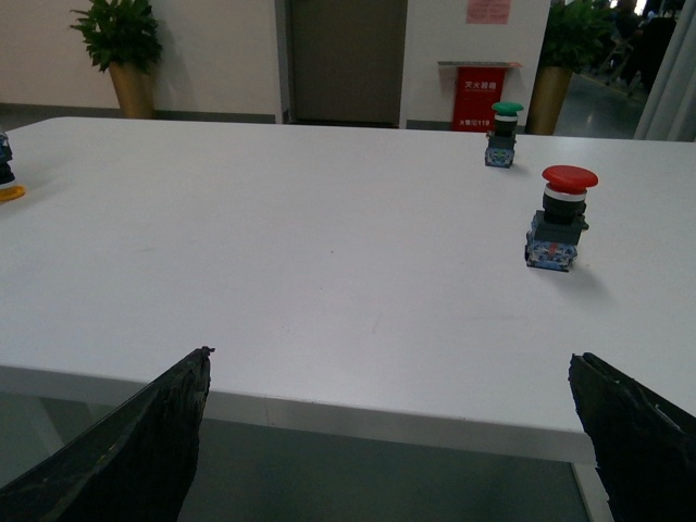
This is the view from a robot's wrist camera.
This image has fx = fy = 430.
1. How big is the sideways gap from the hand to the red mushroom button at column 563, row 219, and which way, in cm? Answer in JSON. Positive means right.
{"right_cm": 14.5}
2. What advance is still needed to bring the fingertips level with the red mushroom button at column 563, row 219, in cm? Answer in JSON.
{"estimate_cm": 20.9}
